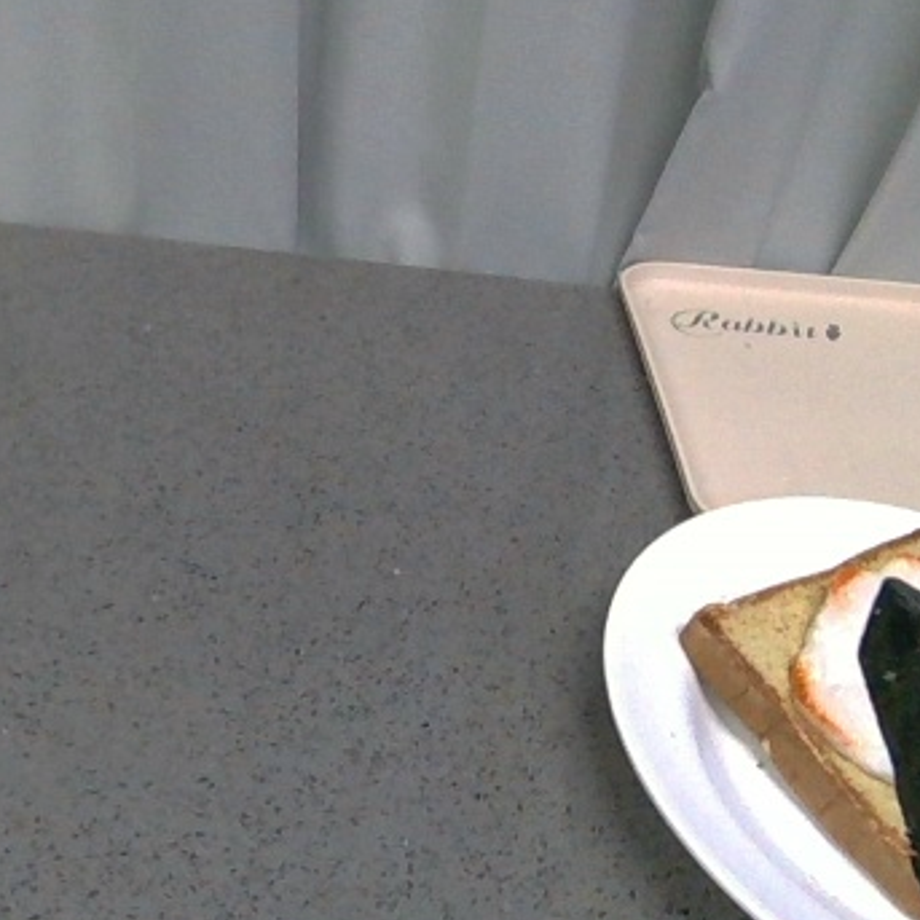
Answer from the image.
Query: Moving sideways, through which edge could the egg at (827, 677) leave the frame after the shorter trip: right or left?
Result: right
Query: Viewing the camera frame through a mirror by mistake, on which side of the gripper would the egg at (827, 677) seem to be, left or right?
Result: left
